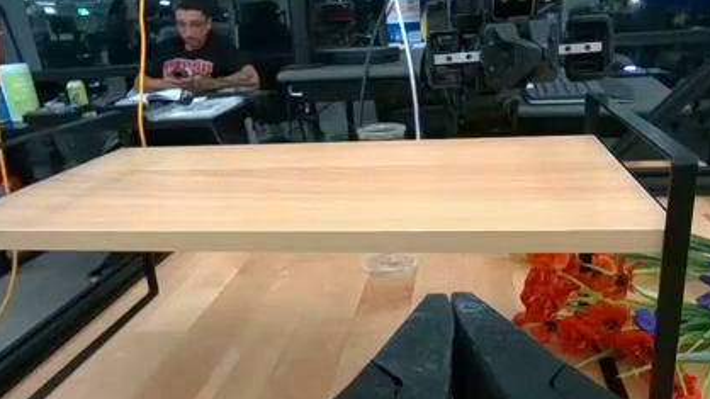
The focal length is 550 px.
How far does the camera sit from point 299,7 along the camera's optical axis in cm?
118.9

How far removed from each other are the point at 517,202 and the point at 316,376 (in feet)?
0.675

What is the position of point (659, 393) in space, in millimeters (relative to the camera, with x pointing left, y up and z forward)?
(-153, -97, 264)

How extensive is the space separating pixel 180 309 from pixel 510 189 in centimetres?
34.2

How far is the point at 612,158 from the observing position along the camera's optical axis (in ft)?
1.196

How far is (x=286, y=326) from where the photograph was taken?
47.6cm

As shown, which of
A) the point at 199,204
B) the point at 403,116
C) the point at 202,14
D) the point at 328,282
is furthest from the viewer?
the point at 202,14

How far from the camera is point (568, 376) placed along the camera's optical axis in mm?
67

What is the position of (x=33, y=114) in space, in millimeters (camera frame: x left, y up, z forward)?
(1259, 331, 2217)

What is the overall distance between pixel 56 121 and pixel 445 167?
7.238ft

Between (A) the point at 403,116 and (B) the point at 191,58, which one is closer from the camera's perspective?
(A) the point at 403,116

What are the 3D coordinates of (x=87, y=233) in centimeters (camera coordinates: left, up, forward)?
(14.4, -1.9, 30.2)

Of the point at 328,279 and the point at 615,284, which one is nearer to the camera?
the point at 615,284

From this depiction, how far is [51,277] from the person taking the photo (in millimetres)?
2699

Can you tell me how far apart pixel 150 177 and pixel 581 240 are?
0.293 metres

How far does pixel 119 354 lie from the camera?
45.3 centimetres

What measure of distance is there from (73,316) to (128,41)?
3.377m

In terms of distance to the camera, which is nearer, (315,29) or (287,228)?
(287,228)

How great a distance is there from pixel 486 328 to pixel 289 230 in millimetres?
204

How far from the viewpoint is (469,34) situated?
567 millimetres

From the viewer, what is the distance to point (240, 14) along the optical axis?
3.066 m

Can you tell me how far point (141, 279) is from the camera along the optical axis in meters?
0.590

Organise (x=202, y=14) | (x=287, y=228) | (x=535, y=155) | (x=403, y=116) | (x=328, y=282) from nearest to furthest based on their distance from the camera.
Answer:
(x=287, y=228) < (x=535, y=155) < (x=328, y=282) < (x=403, y=116) < (x=202, y=14)
